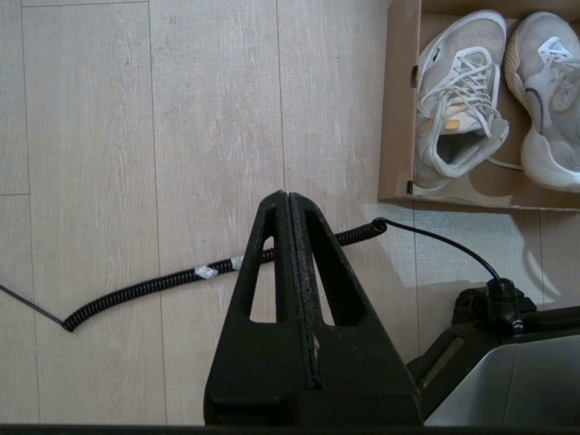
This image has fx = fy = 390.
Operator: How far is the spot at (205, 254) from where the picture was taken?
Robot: About 62.8 centimeters
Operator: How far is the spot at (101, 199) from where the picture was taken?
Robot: About 61.0 centimeters
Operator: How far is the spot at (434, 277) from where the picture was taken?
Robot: About 66.0 centimeters
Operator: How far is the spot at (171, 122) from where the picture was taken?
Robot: About 62.6 centimeters
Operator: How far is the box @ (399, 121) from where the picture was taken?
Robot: About 58.8 centimeters
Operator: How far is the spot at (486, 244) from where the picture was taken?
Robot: About 67.0 centimeters
